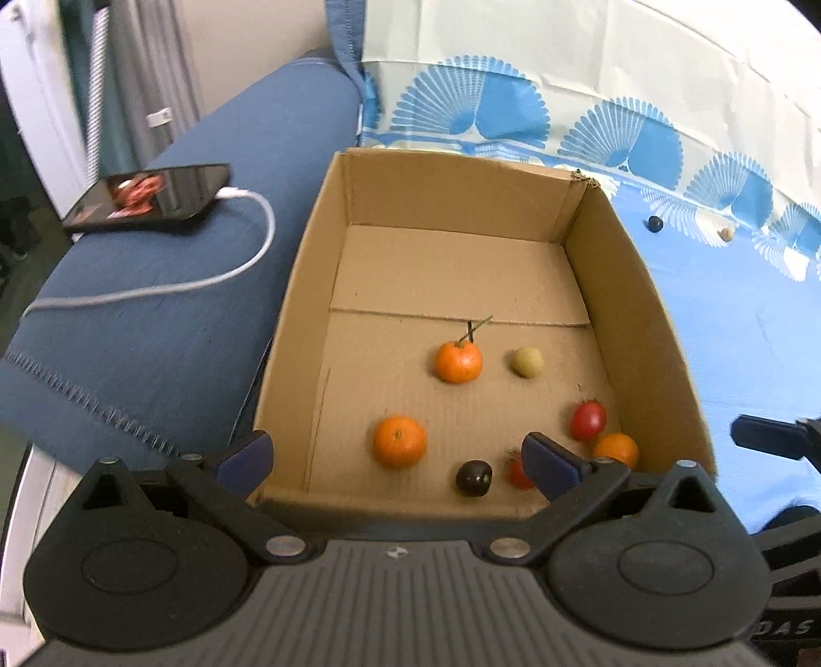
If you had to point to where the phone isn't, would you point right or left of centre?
right
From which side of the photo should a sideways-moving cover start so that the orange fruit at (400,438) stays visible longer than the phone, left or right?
left
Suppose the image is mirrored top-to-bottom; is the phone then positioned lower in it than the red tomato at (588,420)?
yes
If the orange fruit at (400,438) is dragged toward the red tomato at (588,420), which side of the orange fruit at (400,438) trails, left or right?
left
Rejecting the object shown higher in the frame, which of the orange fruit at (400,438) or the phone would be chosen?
the orange fruit
